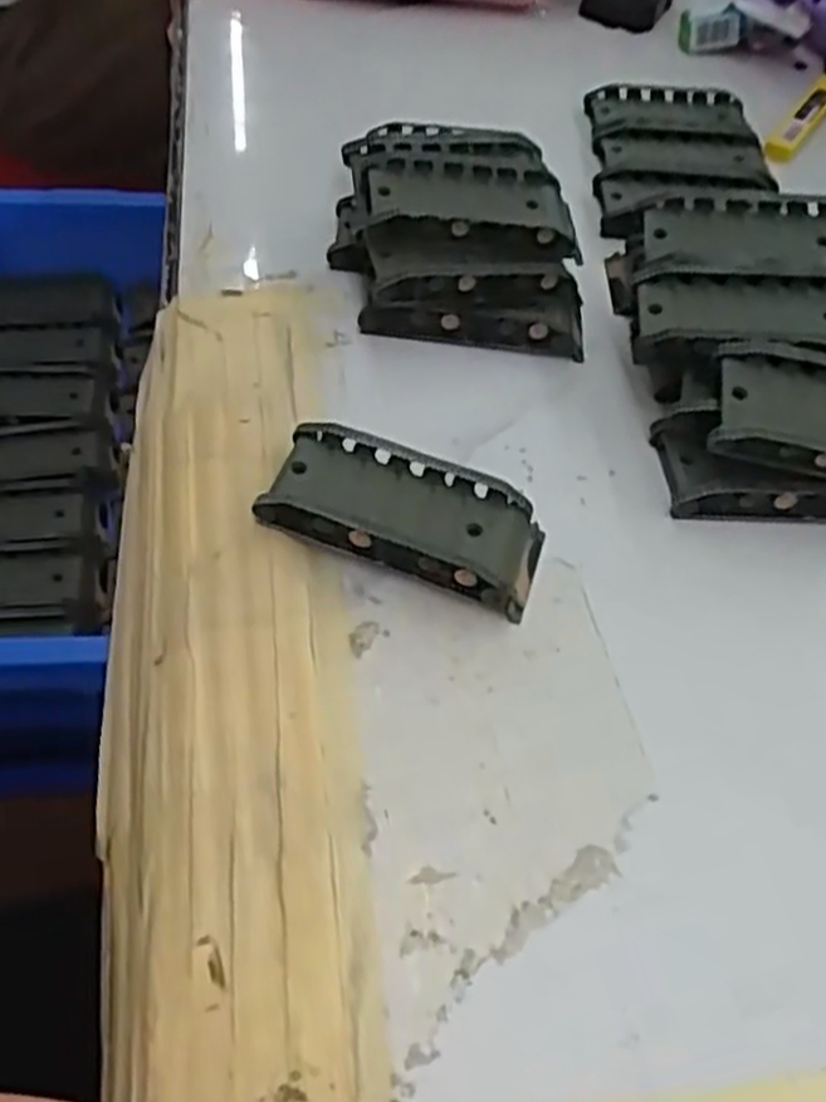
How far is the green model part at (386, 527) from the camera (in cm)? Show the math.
Endpoints: (282, 464), (537, 564)
True size ≈ 9.8 cm
Size in the image = sqrt((537 - 282)^2 + (564 - 464)^2) = 274 px
Focal length ≈ 940 px
Distance = focal length * true size / size in the image = 940 * 9.8 / 274 = 33.6 cm
